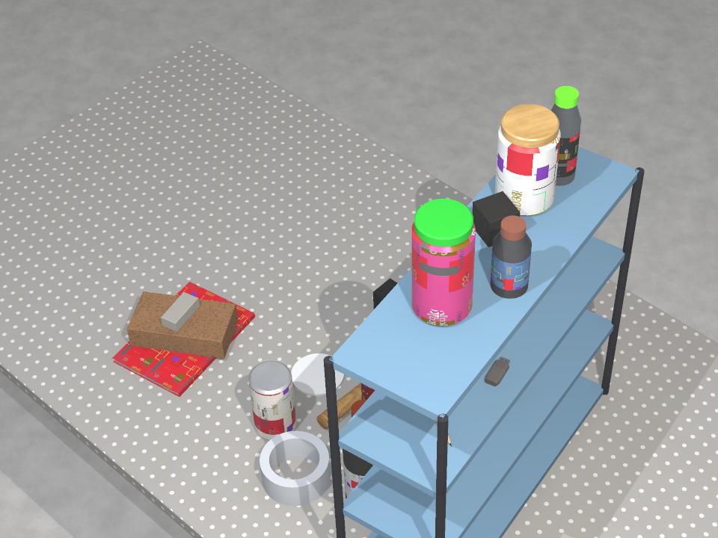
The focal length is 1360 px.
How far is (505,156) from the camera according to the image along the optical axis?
5.640 feet

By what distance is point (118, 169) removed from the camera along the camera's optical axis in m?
2.58

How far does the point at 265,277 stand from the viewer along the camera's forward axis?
2.37m

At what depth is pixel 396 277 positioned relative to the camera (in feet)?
7.75

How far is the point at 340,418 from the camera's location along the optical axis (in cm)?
215.1

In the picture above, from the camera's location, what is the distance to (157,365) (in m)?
2.23

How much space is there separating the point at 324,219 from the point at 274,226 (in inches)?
3.66

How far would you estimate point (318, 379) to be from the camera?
220.4 cm

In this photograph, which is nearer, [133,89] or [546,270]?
[546,270]

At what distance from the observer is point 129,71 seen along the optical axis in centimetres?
405.1

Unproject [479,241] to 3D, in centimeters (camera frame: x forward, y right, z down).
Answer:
(174.8, 15.5, -3.5)

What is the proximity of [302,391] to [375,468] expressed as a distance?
337 millimetres

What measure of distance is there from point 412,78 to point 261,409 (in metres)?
2.09

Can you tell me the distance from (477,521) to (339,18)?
8.210 ft

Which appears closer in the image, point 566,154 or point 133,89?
point 566,154

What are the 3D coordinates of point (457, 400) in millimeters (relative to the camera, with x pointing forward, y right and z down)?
(1569, 113, 151)

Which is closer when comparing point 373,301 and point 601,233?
point 373,301
